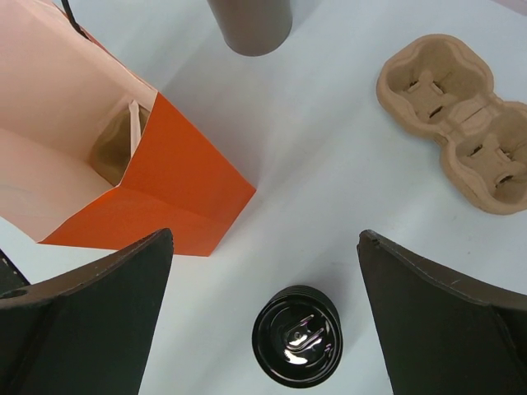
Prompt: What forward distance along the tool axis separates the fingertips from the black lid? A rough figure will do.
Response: 2 centimeters

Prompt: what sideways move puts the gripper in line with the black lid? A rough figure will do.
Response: right 3 centimeters

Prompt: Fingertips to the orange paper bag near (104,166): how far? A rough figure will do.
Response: 37 centimeters

